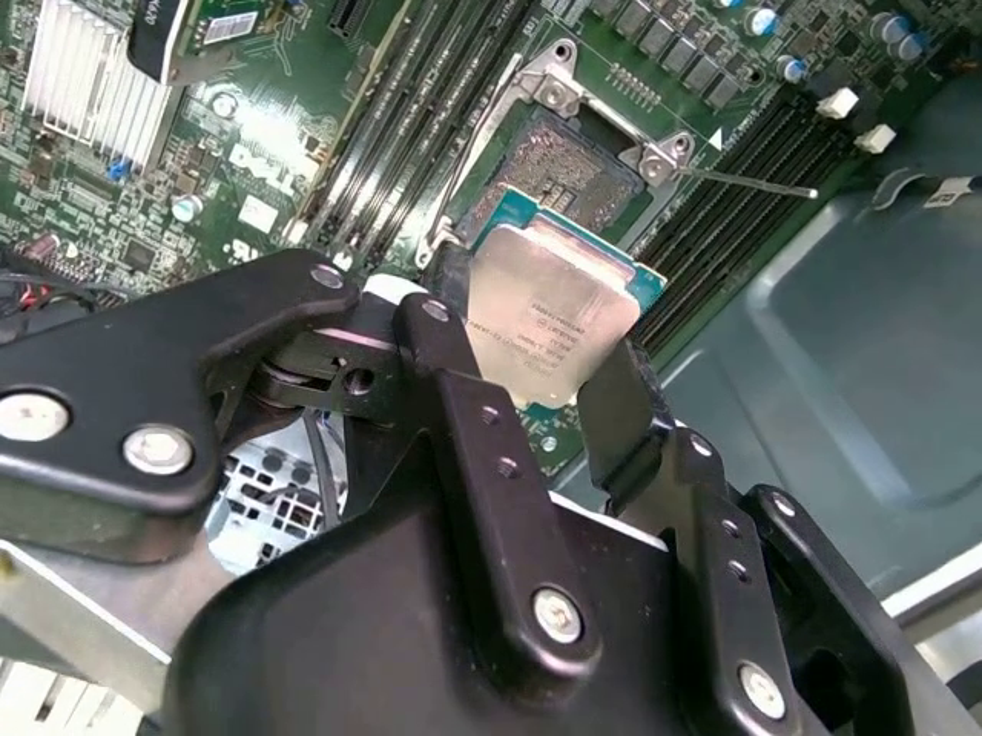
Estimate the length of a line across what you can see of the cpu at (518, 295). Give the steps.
Real size ≈ 4.1 cm
Opposite edges: (469, 265), (607, 350)
Size in pixels = √((607 - 469)² + (350 - 265)²) = 162 px
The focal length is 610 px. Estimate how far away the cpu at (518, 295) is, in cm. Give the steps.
Distance from the camera = focal length × real size / size in pixels = 610 × 4.1 / 162 = 15.4 cm
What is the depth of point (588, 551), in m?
0.08
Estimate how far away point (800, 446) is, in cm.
19.6
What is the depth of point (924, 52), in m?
0.21
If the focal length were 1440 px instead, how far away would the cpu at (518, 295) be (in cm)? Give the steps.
Distance from the camera = focal length × real size / size in pixels = 1440 × 4.1 / 162 = 36.4 cm
